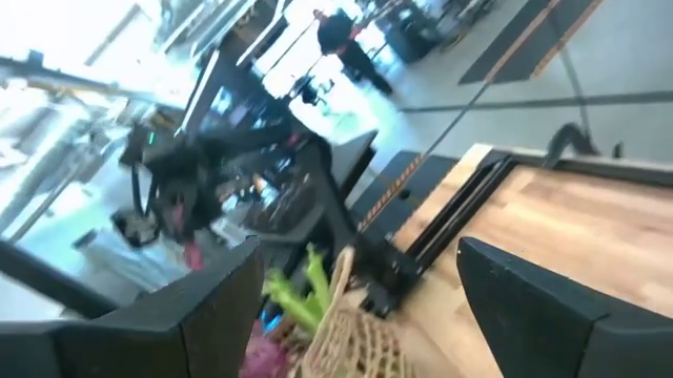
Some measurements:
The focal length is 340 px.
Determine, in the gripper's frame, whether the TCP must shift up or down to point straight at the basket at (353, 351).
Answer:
Down
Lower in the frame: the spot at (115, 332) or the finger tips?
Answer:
The spot at (115, 332)
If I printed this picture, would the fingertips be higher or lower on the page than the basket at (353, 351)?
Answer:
Higher
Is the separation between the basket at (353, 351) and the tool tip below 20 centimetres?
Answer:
No
